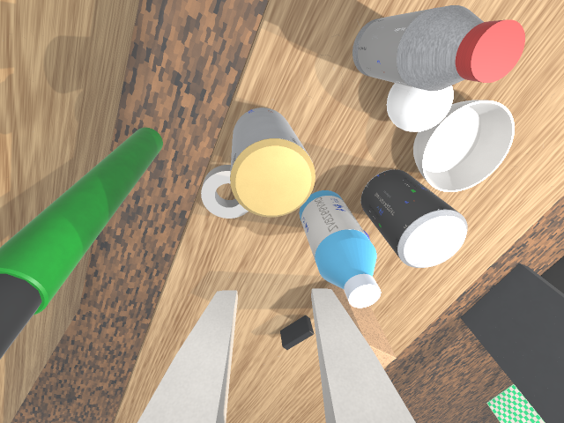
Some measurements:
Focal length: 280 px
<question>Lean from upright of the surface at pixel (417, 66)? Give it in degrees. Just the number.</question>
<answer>22</answer>
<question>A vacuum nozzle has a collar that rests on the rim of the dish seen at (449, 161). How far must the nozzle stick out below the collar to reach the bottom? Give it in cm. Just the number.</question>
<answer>3.5</answer>
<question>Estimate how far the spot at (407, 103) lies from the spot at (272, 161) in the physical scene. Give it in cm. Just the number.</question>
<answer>15.7</answer>
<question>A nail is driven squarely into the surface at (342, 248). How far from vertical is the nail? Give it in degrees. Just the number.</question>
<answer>59</answer>
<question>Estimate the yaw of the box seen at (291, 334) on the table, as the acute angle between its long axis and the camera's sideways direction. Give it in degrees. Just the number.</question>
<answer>38</answer>
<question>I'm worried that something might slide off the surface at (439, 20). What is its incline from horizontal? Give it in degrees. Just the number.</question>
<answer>68</answer>
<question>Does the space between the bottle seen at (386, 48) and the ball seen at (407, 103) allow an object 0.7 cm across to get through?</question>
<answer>No</answer>
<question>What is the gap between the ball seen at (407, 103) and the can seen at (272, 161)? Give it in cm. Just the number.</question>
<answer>10.1</answer>
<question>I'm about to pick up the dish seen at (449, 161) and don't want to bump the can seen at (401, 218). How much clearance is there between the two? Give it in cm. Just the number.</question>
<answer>0.6</answer>
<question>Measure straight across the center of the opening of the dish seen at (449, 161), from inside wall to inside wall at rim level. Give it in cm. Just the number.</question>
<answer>10.2</answer>
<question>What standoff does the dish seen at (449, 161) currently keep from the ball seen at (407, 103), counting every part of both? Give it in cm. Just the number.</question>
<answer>0.5</answer>
